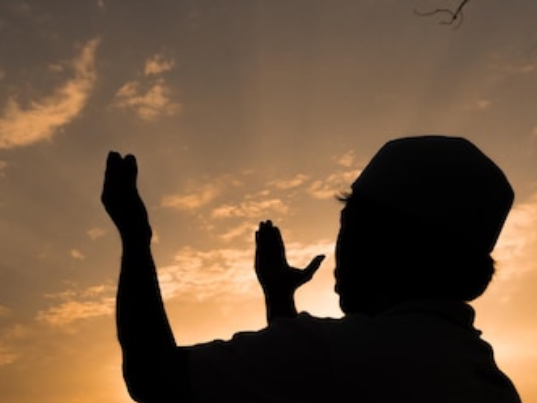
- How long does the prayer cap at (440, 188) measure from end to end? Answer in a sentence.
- I'd guess 0.18 m.
